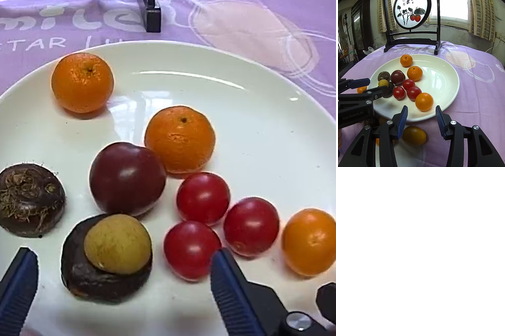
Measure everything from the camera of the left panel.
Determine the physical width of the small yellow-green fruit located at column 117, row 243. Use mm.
Around 28 millimeters.
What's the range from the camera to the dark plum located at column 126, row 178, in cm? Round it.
Around 17 centimeters.
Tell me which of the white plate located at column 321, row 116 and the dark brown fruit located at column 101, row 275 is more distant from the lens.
The white plate.
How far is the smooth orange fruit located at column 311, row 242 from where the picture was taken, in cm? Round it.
Around 15 centimeters.
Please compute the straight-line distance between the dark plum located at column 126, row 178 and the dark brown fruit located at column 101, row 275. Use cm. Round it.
Around 5 centimeters.
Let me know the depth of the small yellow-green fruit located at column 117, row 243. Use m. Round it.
Around 0.13 meters.
